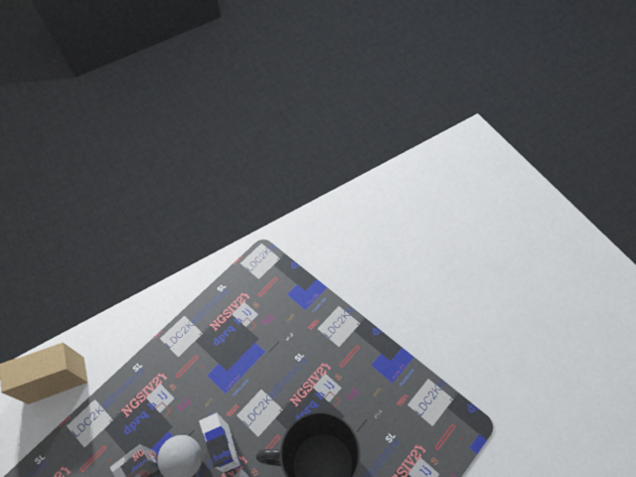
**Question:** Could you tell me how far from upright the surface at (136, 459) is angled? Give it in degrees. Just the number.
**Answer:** 89

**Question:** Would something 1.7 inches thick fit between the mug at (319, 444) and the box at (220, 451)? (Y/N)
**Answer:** N

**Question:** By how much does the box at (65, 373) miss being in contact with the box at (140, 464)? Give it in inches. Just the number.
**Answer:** 5.2

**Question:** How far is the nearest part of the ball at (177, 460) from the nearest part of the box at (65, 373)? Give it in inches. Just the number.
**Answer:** 5.8

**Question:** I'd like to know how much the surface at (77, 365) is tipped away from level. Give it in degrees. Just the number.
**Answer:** 90

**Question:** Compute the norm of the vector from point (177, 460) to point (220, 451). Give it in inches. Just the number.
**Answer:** 2.3

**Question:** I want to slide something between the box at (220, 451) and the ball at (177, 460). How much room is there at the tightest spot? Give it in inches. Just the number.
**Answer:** 0.6

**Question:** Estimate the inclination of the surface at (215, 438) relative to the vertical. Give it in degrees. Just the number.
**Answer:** 90

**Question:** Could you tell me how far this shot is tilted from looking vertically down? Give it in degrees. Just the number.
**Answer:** 30

